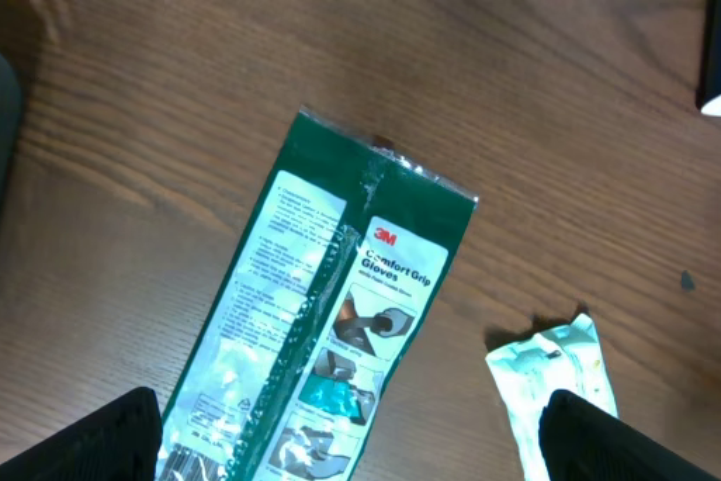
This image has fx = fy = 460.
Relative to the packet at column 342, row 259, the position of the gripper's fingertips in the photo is lower.
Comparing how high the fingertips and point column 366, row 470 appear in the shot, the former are higher.
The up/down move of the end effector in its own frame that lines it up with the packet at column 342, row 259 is 0.066 metres down.
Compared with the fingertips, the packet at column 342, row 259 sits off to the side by 0.003 metres left.
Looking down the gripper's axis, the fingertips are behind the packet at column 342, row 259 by 0.203 metres.
